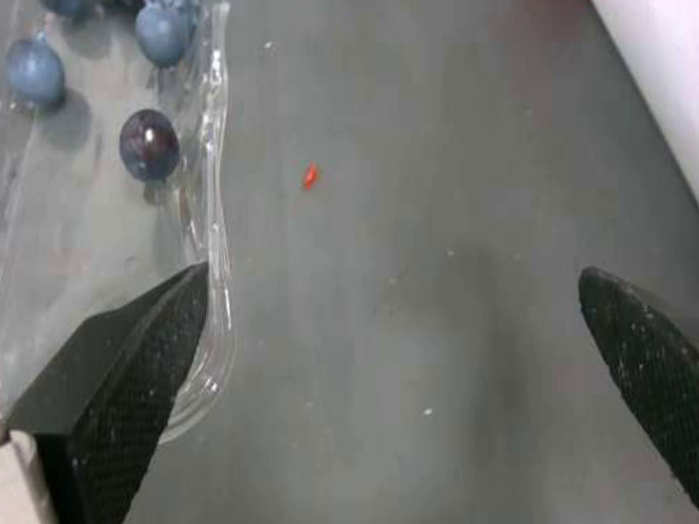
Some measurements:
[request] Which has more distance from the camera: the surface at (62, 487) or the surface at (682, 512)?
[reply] The surface at (682, 512)
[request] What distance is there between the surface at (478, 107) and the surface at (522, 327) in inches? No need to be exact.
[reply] 3 inches
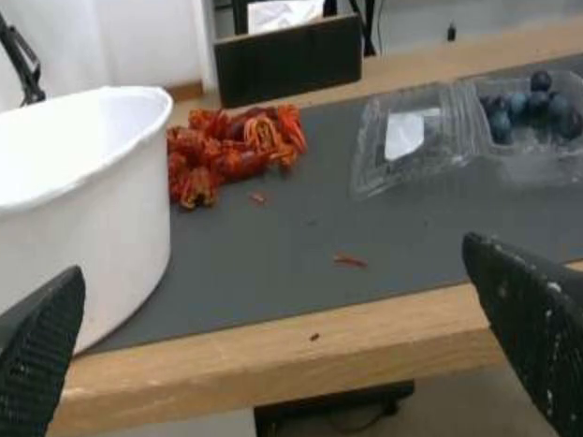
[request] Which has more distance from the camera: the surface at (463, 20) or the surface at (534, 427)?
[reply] The surface at (463, 20)
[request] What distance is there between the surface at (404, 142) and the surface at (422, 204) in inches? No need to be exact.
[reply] 2 inches
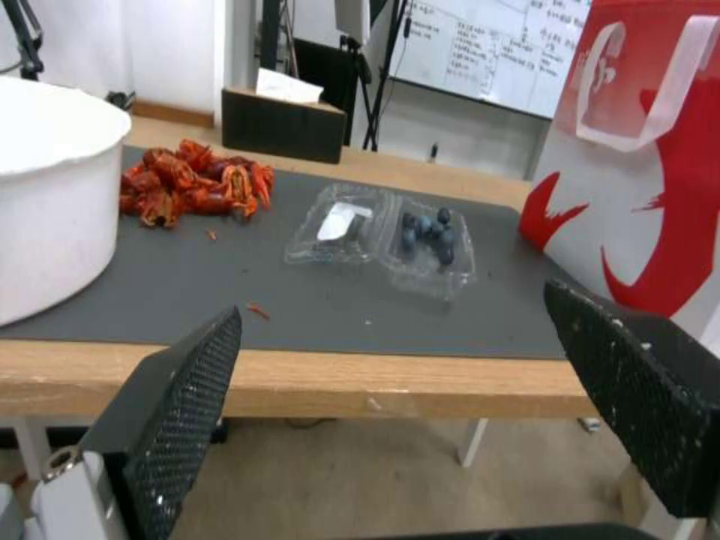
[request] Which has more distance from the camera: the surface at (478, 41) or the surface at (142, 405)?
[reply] The surface at (478, 41)
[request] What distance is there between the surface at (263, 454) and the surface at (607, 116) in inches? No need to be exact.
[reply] 43 inches
